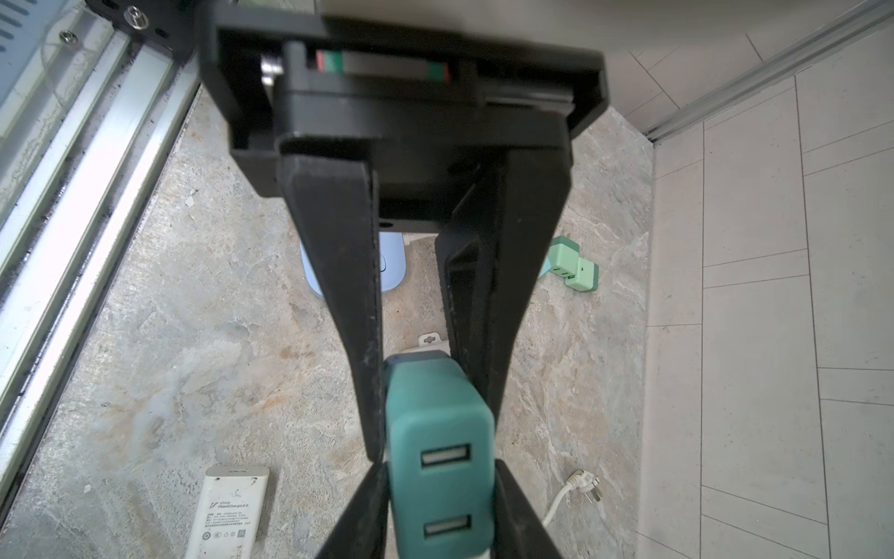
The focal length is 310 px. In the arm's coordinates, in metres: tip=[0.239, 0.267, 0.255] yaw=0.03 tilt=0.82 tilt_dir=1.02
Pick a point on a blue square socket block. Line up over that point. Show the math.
Blue square socket block: pixel (439, 418)
Going straight down, the gripper lands at: (435, 475)
Error right in the image ≈ -0.010 m
Error up in the image ≈ 0.018 m
Image right, in the arm's axes = (cos(yaw), sin(yaw)) = (cos(0.03), sin(0.03)) = (1.000, 0.030)
Image up, in the arm's axes = (-sin(yaw), cos(yaw)) = (-0.030, 1.000)
Move = error right × image right + error up × image up = -0.010 × (1.000, 0.030) + 0.018 × (-0.030, 1.000) = (-0.011, 0.018) m
Goal = tip + move = (0.239, 0.267) + (-0.011, 0.018) = (0.228, 0.285) m
Distance to move = √((-0.011)² + 0.018²) = 0.021 m
Already lined up (within 0.02 m)? 0.021 ≥ 0.02, so no
